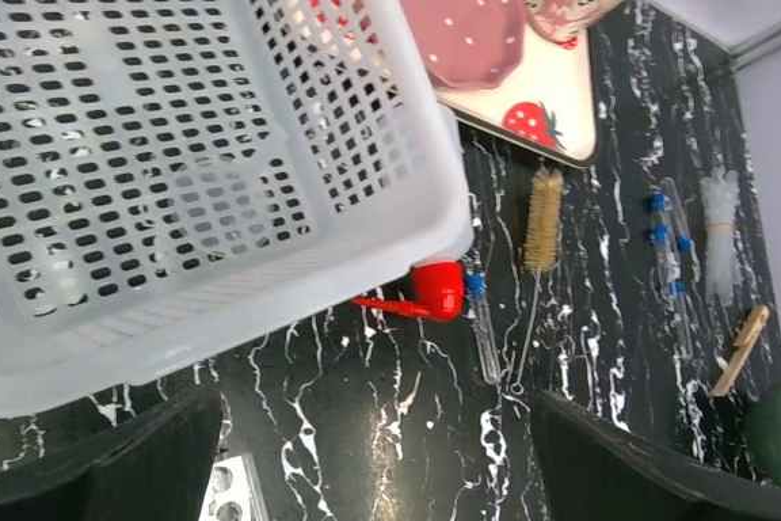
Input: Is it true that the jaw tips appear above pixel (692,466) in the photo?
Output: Yes.
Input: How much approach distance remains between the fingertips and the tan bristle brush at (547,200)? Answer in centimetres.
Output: The tan bristle brush at (547,200): 31.2 cm.
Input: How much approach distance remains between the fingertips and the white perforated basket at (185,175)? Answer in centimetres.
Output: The white perforated basket at (185,175): 19.1 cm.
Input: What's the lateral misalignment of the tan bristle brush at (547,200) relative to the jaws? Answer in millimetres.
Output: About 145 mm to the right, I think.
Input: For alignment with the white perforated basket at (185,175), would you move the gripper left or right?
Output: The white perforated basket at (185,175)? left.
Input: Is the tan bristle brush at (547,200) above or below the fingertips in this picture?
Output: The tan bristle brush at (547,200) appears above the fingertips in the picture.
